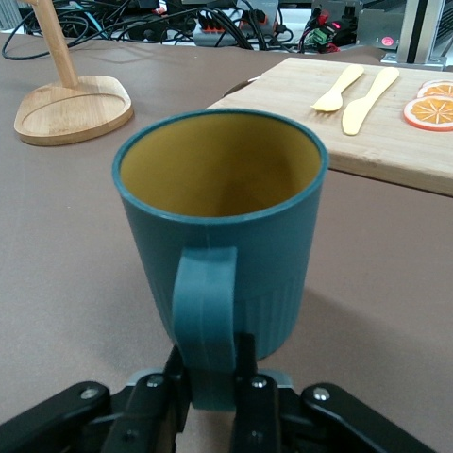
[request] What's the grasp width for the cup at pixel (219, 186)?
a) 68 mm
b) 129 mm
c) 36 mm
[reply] a) 68 mm
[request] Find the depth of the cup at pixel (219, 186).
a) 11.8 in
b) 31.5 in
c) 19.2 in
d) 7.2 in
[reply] d) 7.2 in
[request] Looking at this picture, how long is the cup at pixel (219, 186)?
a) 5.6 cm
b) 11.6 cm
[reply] b) 11.6 cm
